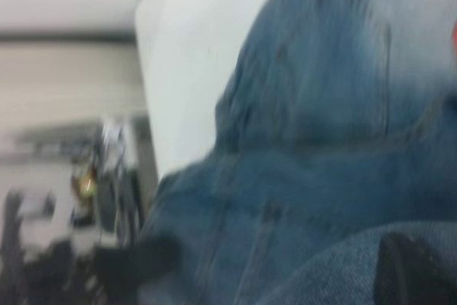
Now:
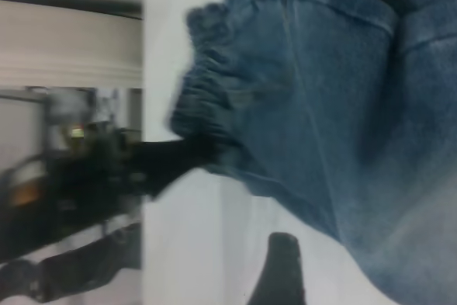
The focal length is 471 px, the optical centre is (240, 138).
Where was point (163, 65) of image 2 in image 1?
[164, 80]
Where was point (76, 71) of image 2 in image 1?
[86, 104]
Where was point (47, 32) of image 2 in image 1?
[55, 72]
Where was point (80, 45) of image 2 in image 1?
[86, 79]
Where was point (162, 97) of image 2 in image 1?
[167, 109]
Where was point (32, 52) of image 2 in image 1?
[44, 91]
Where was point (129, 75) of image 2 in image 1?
[134, 101]
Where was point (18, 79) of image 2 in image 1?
[34, 118]
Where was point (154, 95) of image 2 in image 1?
[159, 111]
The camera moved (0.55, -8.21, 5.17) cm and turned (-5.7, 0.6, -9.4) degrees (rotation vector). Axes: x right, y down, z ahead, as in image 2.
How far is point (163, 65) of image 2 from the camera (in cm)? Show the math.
In image 1: (164, 80)
Lens distortion: small
Corrected for the turn = (164, 80) rotated by (5.7, -0.6, 9.4) degrees = (172, 19)
Shift in y = 19 - 65 = -46 px
Pixels from centre = 19 - 138 = -119 px
Depth = (focal length · move down - pixels from centre · move ahead) / shift = (471 · (-8.21) - (-119) · 5.17) / (-46) = (-3866.91 - (-615.23)) / (-46) = -3251.68 / (-46) = 70.7 cm
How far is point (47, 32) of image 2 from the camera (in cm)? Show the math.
In image 1: (55, 72)
Lens distortion: small
Corrected for the turn = (55, 72) rotated by (5.7, -0.6, 9.4) degrees = (63, -8)
Shift in y = -8 - 32 = -40 px
Pixels from centre = -8 - 138 = -146 px
Depth = (focal length · move down - pixels from centre · move ahead) / shift = (471 · (-8.21) - (-146) · 5.17) / (-40) = (-3866.91 - (-754.82)) / (-40) = -3112.09 / (-40) = 77.8 cm
